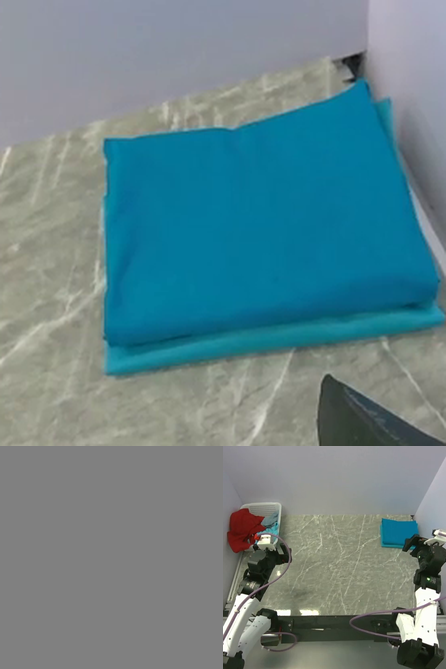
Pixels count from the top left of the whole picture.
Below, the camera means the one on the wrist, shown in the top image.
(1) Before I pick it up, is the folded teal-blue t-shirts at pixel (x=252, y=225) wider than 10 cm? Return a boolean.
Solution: true
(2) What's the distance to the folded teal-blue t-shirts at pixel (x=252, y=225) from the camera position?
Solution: approximately 46.6 cm
